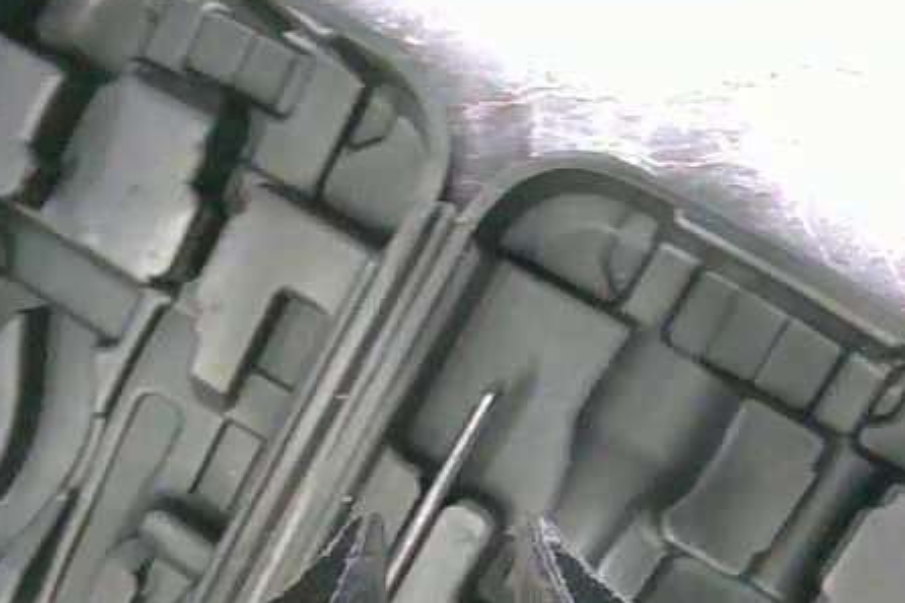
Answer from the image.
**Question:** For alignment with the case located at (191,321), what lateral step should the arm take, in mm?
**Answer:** 75 to the left

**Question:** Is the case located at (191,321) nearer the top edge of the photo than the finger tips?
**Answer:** yes

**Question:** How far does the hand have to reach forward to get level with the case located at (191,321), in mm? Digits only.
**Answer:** 102

